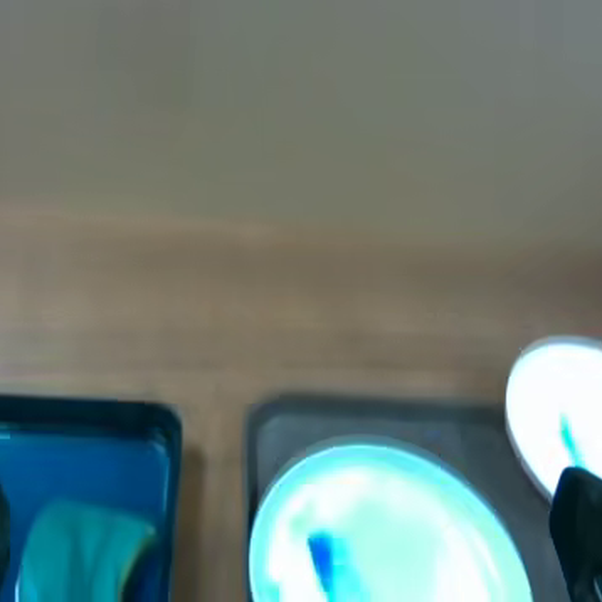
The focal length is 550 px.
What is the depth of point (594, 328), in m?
0.616
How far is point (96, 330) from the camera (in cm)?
48.7
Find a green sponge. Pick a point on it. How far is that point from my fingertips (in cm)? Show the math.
Where the fingertips would meet: pixel (275, 497), depth ≈ 9.5 cm
Green sponge: pixel (86, 543), depth ≈ 32.0 cm
Forward = object depth - fingertip depth = 32.0 - 9.5 = 22.5 cm
Right of the fingertips ≈ -11.4 cm
Down from the fingertips ≈ 10.8 cm
Total distance = √(forward² + right² + down²) = √(22.5² + (-11.4)² + 10.8²) = 27.4 cm
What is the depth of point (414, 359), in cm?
52.9
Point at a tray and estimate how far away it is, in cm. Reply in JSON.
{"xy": [89, 451], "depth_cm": 39.7}
